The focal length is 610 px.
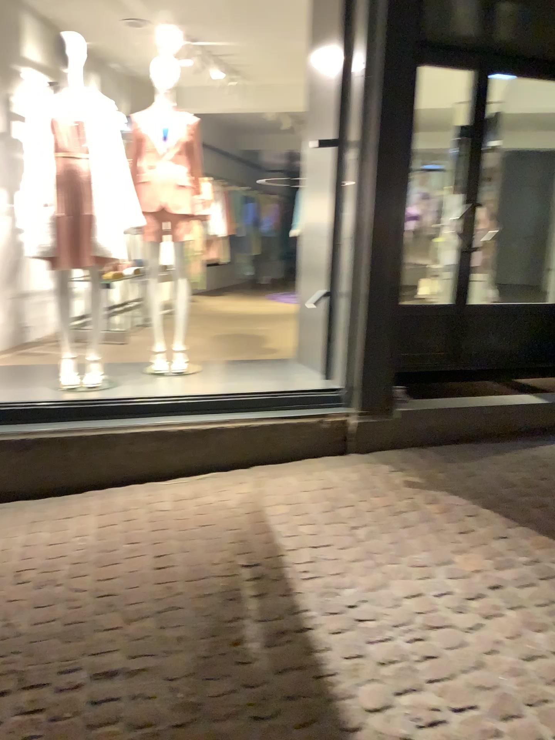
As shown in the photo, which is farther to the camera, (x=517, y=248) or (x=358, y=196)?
(x=517, y=248)

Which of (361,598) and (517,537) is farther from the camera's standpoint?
(517,537)

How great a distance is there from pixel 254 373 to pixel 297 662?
2.48 m

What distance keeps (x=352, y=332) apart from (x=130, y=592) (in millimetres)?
1939

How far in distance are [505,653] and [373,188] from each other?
2.43m

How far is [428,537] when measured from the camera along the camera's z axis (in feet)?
8.50

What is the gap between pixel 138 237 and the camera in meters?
3.72

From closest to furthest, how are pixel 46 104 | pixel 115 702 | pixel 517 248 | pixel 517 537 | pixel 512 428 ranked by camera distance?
pixel 115 702 < pixel 517 537 < pixel 46 104 < pixel 512 428 < pixel 517 248

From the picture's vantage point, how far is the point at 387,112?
3307 mm

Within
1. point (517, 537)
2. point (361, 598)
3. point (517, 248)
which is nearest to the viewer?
point (361, 598)

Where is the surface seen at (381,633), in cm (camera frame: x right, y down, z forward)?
(34, 89, 201)

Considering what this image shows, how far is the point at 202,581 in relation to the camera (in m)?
2.33

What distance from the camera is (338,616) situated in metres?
2.10

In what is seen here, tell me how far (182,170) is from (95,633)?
260 centimetres

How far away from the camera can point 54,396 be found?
129 inches

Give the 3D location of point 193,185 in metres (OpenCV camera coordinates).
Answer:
(-0.50, -1.07, 3.70)

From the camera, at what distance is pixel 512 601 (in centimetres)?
215

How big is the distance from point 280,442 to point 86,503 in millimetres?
1078

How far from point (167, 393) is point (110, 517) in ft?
2.67

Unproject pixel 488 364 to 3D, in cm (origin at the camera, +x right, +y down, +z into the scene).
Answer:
(160, 2, 462)

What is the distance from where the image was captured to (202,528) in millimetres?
2732

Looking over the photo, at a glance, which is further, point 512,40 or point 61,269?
point 512,40

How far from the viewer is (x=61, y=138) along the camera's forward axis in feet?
10.7
